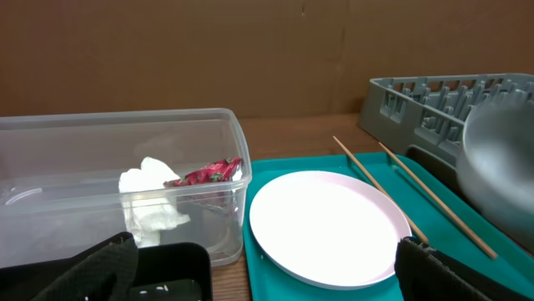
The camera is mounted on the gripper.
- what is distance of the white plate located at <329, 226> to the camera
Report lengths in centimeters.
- 33.2cm
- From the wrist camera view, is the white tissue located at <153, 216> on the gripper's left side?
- yes
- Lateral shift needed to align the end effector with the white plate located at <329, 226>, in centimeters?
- right by 7.5cm
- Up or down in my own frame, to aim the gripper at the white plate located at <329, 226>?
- down
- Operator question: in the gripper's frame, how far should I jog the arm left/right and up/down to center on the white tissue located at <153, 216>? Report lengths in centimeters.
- left by 10.1cm, down by 8.4cm
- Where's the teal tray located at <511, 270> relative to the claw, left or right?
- right
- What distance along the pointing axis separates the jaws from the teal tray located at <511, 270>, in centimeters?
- 13.5cm
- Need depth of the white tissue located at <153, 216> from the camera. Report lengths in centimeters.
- 23.9cm
